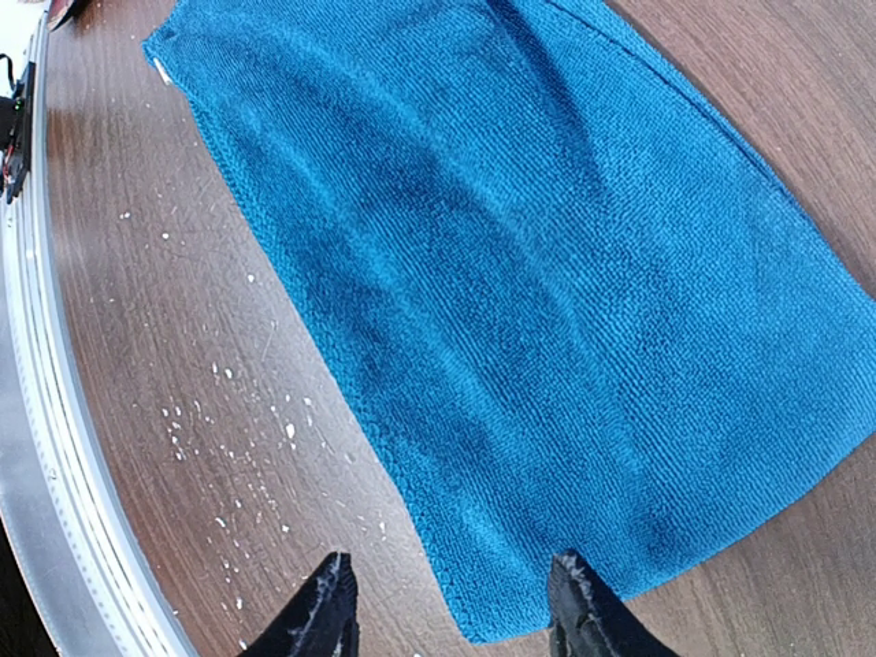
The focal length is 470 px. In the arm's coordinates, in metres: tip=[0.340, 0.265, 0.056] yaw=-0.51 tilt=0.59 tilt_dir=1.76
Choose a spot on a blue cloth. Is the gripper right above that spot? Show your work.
Blue cloth: at (597, 345)
Spot straight below the gripper: (493, 527)
Error right in the picture ≈ 0.028 m
Error up in the picture ≈ 0.049 m
Picture right, in the arm's axes = (cos(yaw), sin(yaw)) = (cos(-0.51), sin(-0.51)) = (0.873, -0.488)
Picture up, in the arm's axes = (-sin(yaw), cos(yaw)) = (0.488, 0.873)
Move = error right · picture right + error up · picture up = 0.028 · (0.873, -0.488) + 0.049 · (0.488, 0.873) = (0.048, 0.029) m
Goal = tip + move = (0.340, 0.265) + (0.048, 0.029) = (0.388, 0.294) m
Length of the move = √(0.048² + 0.029²) = 0.056 m
Lined up (within 0.02 m)? 0.056 ≥ 0.02, so no
